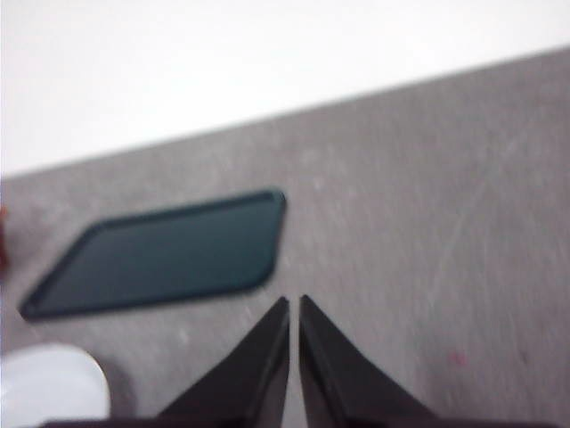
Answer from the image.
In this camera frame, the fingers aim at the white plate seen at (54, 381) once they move down.
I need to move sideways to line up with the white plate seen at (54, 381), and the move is 18.4 cm left.
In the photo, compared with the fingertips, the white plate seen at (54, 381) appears lower.
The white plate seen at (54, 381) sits 31.1 cm from the camera.
